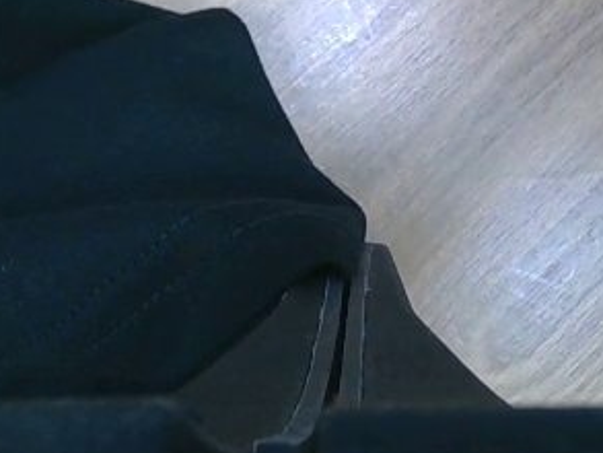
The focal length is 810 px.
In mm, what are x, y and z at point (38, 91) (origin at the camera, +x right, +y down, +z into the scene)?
(-63, -33, 199)

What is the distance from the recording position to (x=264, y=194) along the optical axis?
201mm

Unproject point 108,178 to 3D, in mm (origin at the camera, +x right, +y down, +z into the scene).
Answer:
(-46, -12, 198)

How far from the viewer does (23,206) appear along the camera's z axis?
0.652ft

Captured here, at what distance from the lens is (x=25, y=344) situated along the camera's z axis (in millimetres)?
200

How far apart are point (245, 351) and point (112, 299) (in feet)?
0.351

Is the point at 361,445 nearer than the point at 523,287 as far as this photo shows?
Yes

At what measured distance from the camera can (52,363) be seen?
0.200 metres

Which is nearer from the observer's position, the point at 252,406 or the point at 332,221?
the point at 252,406

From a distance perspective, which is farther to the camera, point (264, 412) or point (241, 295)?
point (241, 295)

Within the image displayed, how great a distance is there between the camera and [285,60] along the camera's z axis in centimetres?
21.0

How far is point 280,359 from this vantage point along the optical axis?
0.095 metres

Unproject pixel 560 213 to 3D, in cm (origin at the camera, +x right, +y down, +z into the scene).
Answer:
(7.0, -0.4, 21.2)

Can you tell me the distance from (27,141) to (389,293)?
115 mm

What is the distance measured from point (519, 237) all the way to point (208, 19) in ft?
0.326

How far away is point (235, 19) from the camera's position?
0.676 ft

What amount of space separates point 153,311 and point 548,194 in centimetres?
10.6

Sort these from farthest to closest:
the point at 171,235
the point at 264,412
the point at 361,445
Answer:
1. the point at 171,235
2. the point at 264,412
3. the point at 361,445

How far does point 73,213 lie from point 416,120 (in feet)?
0.290

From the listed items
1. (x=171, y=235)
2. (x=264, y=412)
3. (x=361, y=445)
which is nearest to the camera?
(x=361, y=445)

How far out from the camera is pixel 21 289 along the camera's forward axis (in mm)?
197

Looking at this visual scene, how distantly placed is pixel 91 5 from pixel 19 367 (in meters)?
0.089

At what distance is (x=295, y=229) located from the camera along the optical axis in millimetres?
191
